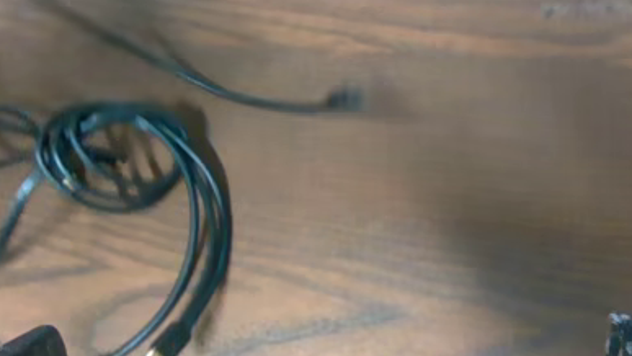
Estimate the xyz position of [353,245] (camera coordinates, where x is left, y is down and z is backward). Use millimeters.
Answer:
(-23, 41, -323)

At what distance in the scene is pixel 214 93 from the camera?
0.39m

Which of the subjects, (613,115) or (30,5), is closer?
(613,115)

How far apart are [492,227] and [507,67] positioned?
0.372 feet

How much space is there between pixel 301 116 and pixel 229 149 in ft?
0.18

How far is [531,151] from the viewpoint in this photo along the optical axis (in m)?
0.33

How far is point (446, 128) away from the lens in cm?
34.3

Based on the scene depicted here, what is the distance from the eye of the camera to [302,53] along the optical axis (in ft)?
1.28

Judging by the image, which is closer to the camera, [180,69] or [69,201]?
[69,201]

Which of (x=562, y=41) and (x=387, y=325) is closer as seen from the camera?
(x=387, y=325)

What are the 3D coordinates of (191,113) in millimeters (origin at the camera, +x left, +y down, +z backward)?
(90, -47, -390)

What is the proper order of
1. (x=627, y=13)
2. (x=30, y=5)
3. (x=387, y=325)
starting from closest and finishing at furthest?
(x=387, y=325)
(x=627, y=13)
(x=30, y=5)

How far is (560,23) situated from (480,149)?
11.0cm

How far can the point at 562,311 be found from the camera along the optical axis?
284 mm

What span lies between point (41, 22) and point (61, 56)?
4.9cm

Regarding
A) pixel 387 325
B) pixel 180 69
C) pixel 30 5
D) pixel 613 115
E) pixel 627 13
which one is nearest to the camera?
pixel 387 325

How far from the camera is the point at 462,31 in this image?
37.1cm

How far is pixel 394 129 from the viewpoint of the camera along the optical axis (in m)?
0.35

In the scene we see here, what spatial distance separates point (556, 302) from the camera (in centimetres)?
28.6

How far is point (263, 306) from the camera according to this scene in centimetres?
31.9

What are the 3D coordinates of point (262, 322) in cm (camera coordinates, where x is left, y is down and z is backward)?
(3.2, 8.6, -31.5)

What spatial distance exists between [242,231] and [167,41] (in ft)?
0.58

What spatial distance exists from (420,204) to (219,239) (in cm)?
13.0
